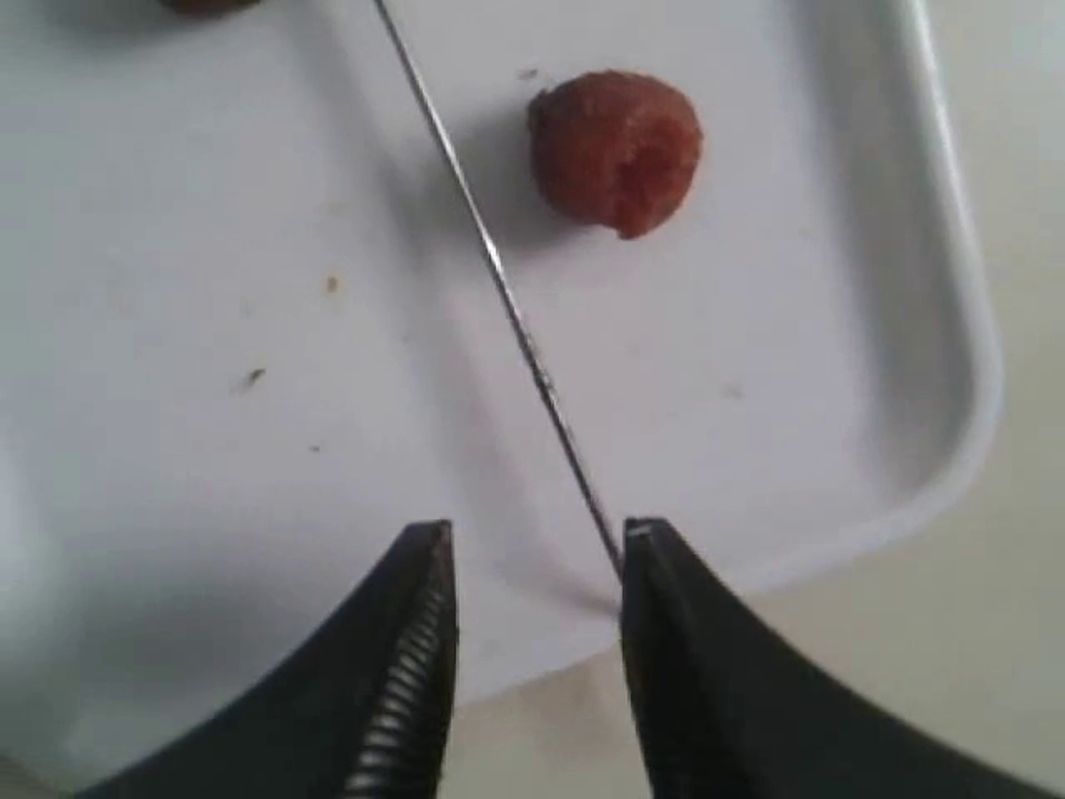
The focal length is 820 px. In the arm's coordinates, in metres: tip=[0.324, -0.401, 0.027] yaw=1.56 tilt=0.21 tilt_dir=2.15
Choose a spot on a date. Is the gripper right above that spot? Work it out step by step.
Date: at (614, 145)
Where the gripper would land: (505, 488)
Error right in the image ≈ 0.013 m
Error up in the image ≈ 0.062 m
Image right, in the arm's axes = (cos(yaw), sin(yaw)) = (cos(1.56), sin(1.56)) = (0.011, 1.000)
Image up, in the arm's axes = (-sin(yaw), cos(yaw)) = (-1.000, 0.011)
Move = error right × image right + error up × image up = 0.013 × (0.011, 1.000) + 0.062 × (-1.000, 0.011) = (-0.062, 0.014) m
New position = tip + move = (0.324, -0.401) + (-0.062, 0.014) = (0.262, -0.387) m
Length of the move = √((-0.062)² + 0.014²) = 0.064 m
Lined up (within 0.02 m)? 0.064 ≥ 0.02, so no
